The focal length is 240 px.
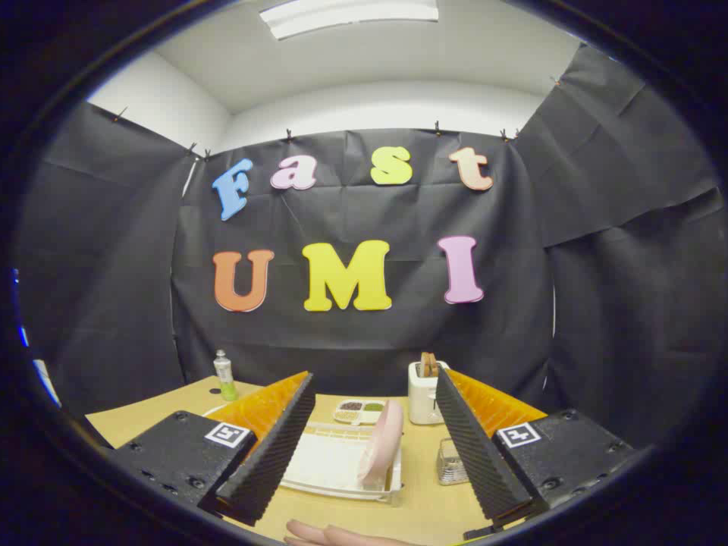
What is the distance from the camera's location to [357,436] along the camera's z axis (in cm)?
47.5

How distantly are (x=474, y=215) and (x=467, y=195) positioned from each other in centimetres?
12.0

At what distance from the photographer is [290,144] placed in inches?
42.61

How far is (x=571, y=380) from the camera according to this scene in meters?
0.582

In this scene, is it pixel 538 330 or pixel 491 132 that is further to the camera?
pixel 491 132

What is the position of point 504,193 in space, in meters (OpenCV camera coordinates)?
(0.624, -0.416, 0.912)

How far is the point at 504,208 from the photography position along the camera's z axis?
908 mm

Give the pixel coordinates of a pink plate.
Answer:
(381, 448)

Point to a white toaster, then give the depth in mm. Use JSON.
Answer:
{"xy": [424, 390], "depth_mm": 536}

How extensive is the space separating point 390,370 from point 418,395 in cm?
33.1

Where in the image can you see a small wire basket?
(450,462)

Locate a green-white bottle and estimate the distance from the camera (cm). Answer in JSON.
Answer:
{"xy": [224, 375], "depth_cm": 61.1}

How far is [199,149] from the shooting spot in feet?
3.739

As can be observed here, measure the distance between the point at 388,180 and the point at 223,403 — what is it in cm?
119.9

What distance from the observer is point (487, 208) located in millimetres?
919

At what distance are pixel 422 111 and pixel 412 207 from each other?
84.5 centimetres

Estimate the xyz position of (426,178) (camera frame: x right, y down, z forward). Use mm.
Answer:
(278, -495, 1010)

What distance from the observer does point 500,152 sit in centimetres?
95.1

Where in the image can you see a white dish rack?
(327, 464)

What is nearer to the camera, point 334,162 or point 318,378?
point 318,378

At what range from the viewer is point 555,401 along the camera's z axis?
2.069 ft

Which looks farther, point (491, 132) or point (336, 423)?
point (491, 132)
